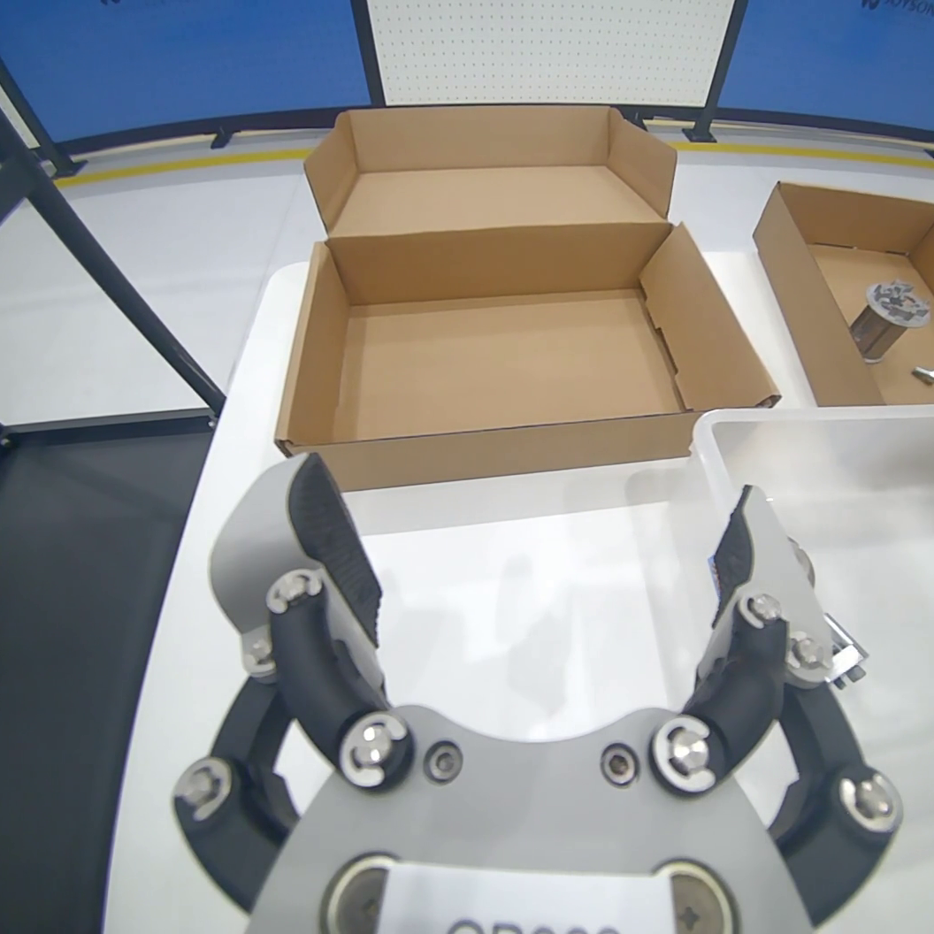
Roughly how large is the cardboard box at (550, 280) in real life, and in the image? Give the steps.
Actual size ≈ 31.4 cm
Endpoints: (302, 306), (705, 265)
Size in the image = sqrt((705 - 302)^2 + (306 - 265)^2) = 405 px
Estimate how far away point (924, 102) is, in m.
1.63
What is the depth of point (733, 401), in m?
0.30
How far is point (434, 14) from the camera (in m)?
1.26
